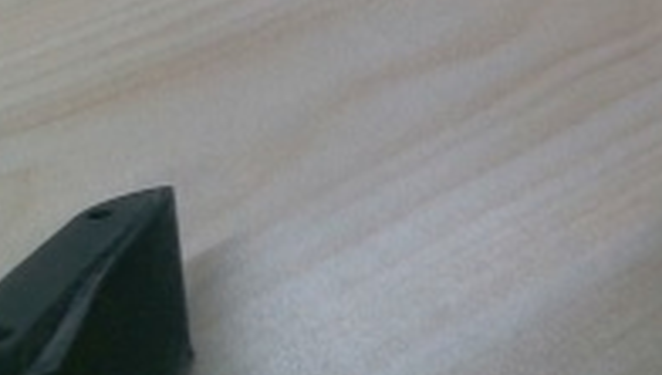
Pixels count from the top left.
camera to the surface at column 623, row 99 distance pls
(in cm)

12.2

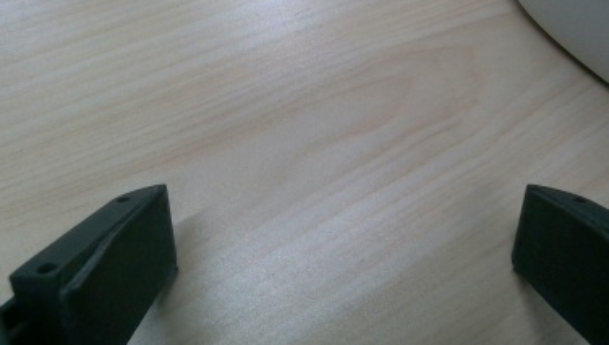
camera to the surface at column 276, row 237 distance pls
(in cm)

10.6

